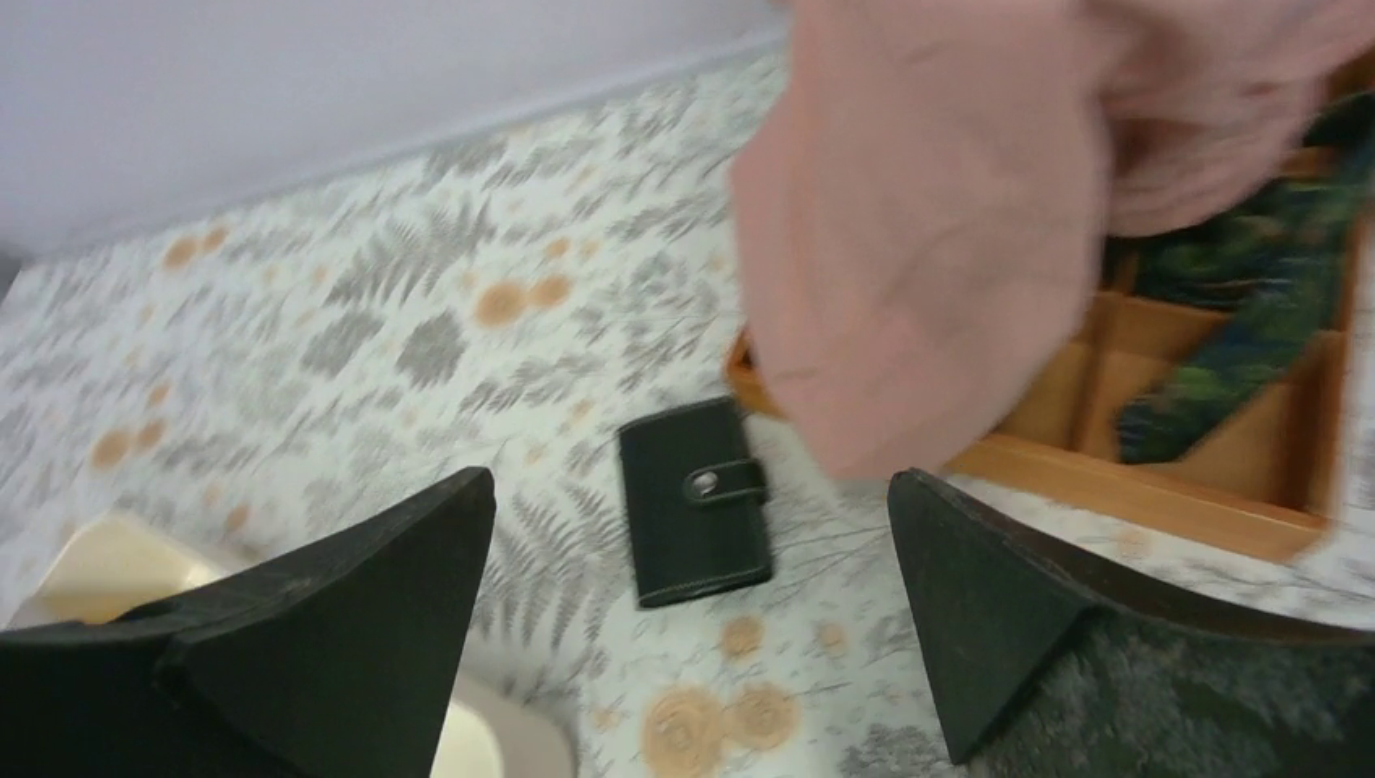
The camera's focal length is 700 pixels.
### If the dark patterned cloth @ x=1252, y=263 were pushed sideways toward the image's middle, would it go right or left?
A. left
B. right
A. left

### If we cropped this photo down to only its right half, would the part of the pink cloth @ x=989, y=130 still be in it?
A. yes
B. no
A. yes

